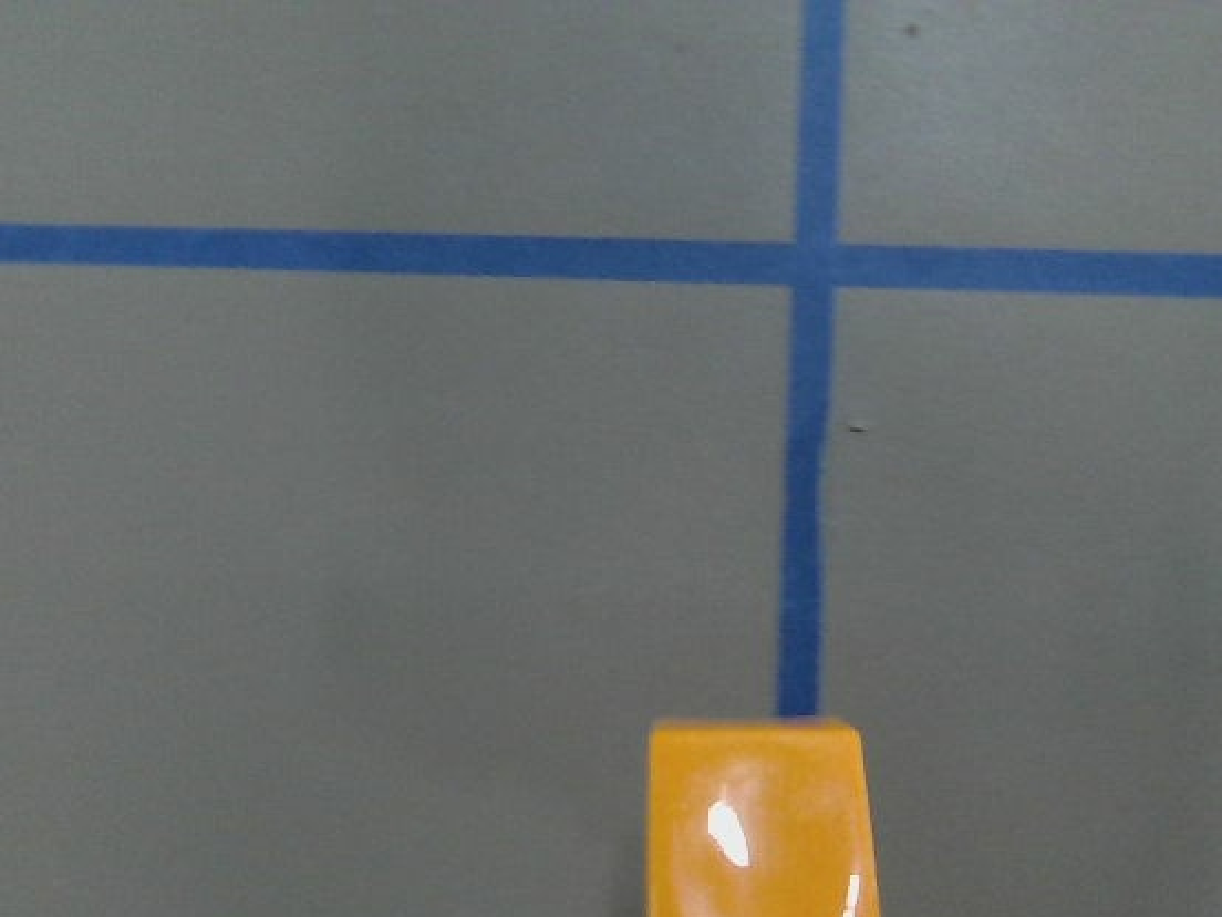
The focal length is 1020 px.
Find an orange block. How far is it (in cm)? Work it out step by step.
Pixel: (764, 898)
Edge pixels: (649, 891), (877, 891)
Size in pixels = 877 − 649 = 228 px
Real size ≈ 3.3 cm
Distance = focal length × real size ÷ size in pixels = 1020 × 3.3 ÷ 228 = 14.8 cm
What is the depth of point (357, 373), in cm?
24.3
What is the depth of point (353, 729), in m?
0.237
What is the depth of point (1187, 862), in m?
0.220
